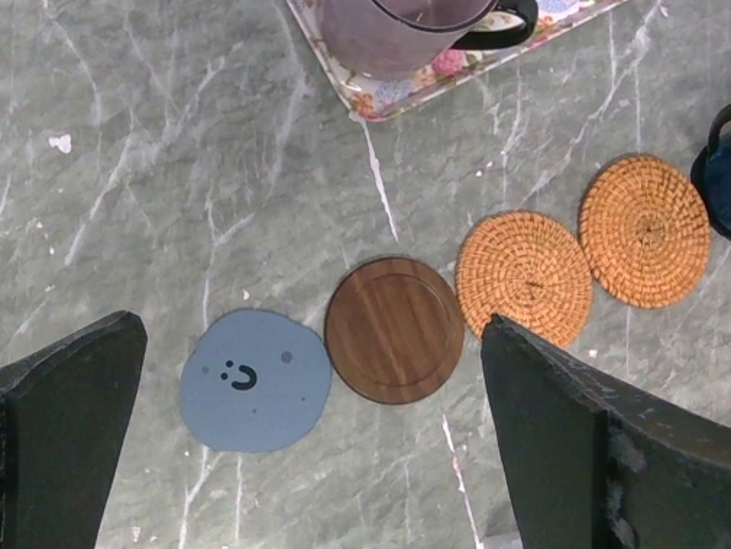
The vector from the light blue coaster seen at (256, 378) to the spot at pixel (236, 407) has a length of 2.0 centimetres.
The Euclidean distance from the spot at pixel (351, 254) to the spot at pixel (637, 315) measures 21.2 centimetres.
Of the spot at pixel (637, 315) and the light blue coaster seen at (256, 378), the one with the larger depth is the spot at pixel (637, 315).
